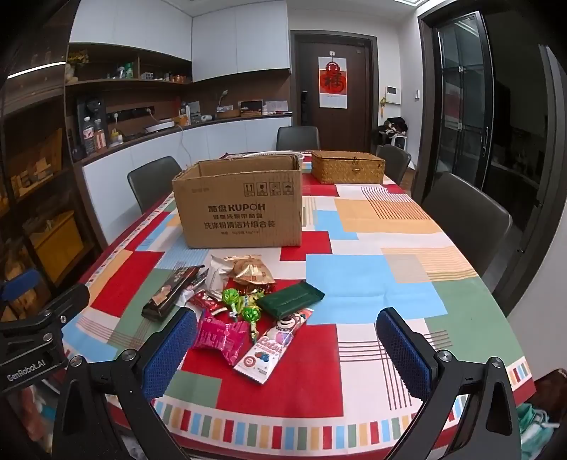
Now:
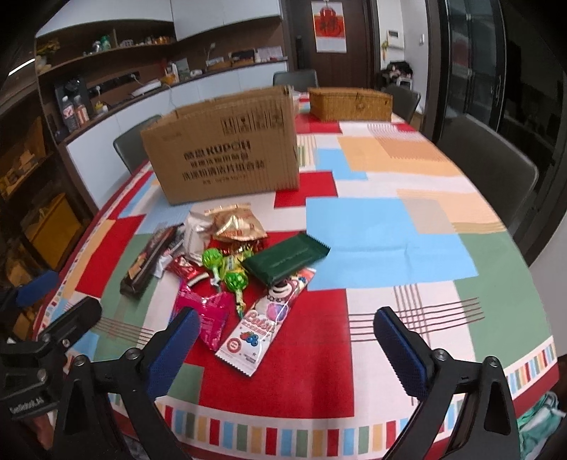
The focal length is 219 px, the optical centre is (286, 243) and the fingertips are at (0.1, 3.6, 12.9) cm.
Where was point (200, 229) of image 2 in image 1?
[222, 272]
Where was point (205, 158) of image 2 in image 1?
[226, 213]
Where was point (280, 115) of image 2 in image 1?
[291, 186]
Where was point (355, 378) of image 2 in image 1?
[344, 388]
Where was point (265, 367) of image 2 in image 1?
[273, 378]
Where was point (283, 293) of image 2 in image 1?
[288, 325]
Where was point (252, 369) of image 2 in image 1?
[263, 379]
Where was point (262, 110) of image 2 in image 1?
[278, 180]
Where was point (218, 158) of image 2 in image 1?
[237, 215]
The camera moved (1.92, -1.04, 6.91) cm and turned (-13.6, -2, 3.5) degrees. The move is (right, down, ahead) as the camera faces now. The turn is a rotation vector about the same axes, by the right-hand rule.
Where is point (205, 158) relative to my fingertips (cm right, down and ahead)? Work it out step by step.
In image 1: (226, 213)
Lens distortion: too large to triangulate
Depth by eye ≈ 28.5 cm
Right of the camera ≈ -11.8 cm
Down from the camera ≈ -12.4 cm
From the fingertips = (right, down, depth) - fingertips = (-11.8, -12.4, 28.5) - (0.1, 3.6, 12.9) = (-11.9, -16.0, 15.6) cm
Is that point where the fingertips would close? no
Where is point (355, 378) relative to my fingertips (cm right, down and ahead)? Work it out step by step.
In image 1: (344, 388)
Lens distortion: too large to triangulate
Depth by eye ≈ 15.0 cm
Right of the camera ≈ 5.7 cm
Down from the camera ≈ 11.2 cm
From the fingertips = (right, down, depth) - fingertips = (5.7, 11.2, 15.0) - (0.1, 3.6, 12.9) = (5.6, 7.6, 2.1) cm
Is that point where the fingertips would close? no
